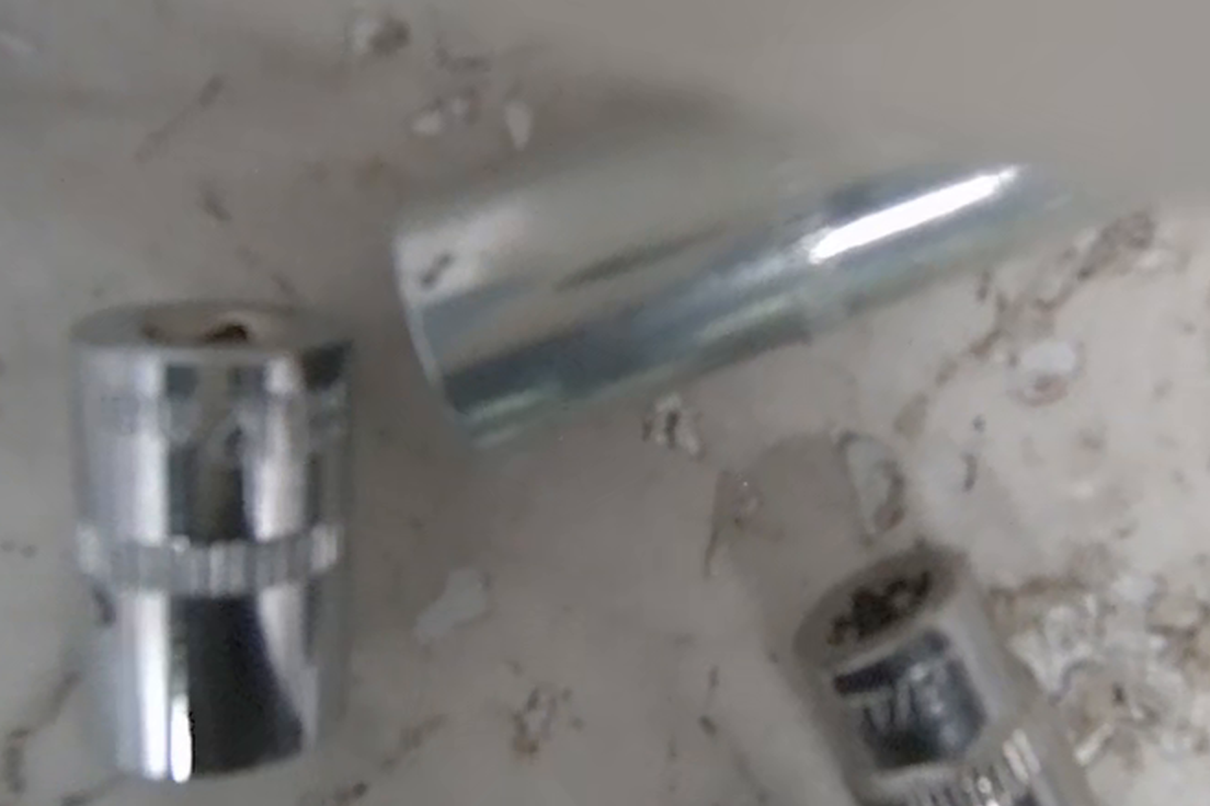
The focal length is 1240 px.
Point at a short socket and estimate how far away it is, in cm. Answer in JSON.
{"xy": [171, 678], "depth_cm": 7.7}
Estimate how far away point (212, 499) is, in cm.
7.5
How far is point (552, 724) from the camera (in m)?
0.097
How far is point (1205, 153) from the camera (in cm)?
9.2
